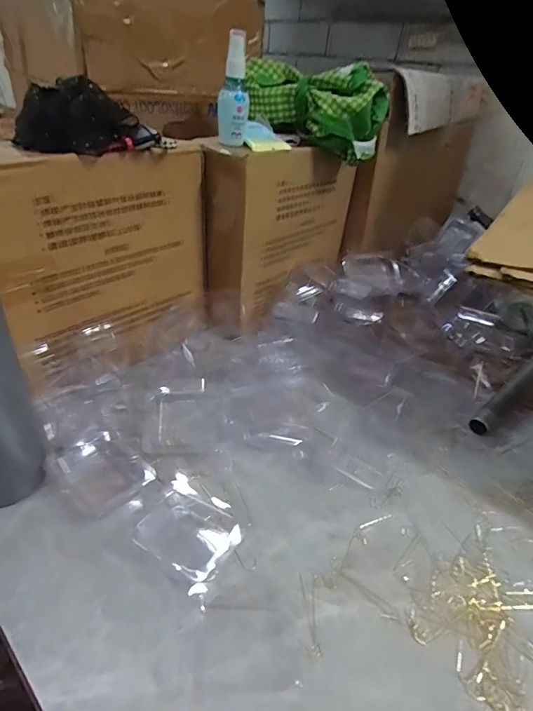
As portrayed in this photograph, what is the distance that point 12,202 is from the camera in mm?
387

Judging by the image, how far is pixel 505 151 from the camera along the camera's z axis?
0.865m

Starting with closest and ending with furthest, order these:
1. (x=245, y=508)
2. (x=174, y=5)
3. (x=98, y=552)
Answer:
(x=98, y=552) → (x=245, y=508) → (x=174, y=5)

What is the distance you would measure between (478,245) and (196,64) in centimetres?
59.5

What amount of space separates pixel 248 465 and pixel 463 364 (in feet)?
1.225

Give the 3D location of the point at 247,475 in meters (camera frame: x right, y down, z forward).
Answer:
(-0.020, 0.127, 0.444)

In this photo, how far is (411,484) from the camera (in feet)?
1.507

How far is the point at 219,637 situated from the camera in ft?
1.049

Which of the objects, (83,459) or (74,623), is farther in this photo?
(83,459)

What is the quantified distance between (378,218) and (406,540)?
0.580 metres

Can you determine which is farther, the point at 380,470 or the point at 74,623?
the point at 380,470

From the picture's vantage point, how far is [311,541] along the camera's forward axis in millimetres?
390

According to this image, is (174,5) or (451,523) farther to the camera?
(174,5)

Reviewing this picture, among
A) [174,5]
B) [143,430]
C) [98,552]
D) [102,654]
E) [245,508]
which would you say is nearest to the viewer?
[102,654]

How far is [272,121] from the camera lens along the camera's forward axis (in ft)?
2.026

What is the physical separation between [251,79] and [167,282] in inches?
12.97

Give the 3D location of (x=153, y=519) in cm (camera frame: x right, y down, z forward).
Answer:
(-10.5, 15.3, 39.0)

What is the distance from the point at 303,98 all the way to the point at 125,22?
0.870 feet

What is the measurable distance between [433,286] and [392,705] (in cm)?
62.0

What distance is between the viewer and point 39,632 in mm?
312

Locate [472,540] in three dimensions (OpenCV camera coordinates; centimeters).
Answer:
(19.9, 17.9, 40.5)

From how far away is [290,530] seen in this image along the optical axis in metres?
0.398

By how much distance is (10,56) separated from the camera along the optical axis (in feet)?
2.594
